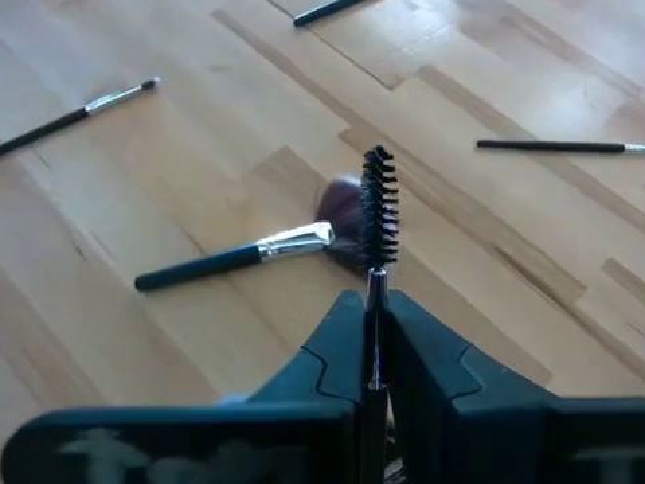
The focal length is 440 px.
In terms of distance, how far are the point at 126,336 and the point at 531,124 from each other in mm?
299

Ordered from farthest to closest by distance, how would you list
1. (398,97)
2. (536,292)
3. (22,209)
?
(398,97) > (22,209) > (536,292)

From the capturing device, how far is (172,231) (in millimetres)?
273

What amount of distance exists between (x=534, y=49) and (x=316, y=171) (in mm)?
207

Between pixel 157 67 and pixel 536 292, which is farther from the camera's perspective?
pixel 157 67

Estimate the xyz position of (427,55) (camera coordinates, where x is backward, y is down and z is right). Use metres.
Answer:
(-0.334, -0.144, 0.082)

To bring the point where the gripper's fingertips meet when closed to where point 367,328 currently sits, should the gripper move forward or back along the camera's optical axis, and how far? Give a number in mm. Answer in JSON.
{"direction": "back", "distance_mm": 23}

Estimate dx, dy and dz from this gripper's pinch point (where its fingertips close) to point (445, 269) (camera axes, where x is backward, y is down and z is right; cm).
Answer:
(-15.4, -0.1, 6.0)

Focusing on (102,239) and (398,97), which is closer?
(102,239)

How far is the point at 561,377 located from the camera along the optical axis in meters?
0.237

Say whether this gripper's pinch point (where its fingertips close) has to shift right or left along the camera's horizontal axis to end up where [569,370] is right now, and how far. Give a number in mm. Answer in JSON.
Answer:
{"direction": "right", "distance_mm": 123}

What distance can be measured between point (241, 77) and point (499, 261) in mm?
223

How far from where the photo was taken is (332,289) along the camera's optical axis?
0.845 feet

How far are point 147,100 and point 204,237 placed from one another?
4.70 inches

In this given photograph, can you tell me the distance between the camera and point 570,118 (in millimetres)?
310

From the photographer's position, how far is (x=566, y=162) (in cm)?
29.4

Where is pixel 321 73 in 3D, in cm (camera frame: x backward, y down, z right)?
(-32.6, -12.6, 0.0)

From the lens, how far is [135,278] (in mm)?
259

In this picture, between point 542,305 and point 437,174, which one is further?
point 437,174

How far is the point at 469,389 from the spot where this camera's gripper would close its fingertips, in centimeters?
4.9

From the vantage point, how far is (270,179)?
0.288m

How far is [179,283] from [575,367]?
0.758ft

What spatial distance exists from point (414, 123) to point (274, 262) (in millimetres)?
141

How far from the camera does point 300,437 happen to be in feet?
0.114

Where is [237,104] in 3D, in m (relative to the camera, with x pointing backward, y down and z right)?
(-0.313, -0.098, -0.061)

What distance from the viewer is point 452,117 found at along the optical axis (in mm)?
310

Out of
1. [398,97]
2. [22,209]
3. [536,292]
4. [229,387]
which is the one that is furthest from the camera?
[398,97]
